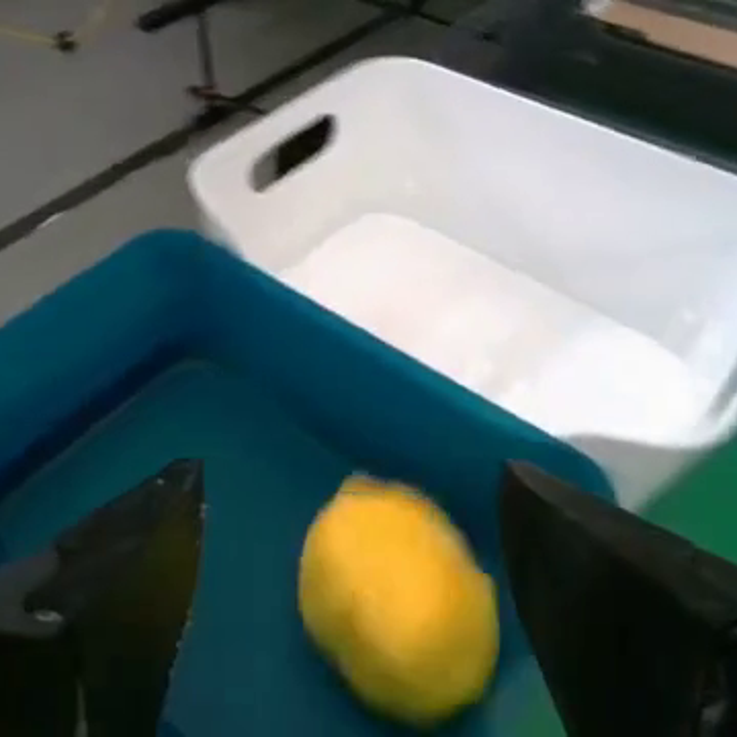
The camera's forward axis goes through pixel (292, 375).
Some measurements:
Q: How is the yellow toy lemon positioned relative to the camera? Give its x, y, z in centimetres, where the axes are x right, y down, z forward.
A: [3.0, 6.1, 18.4]
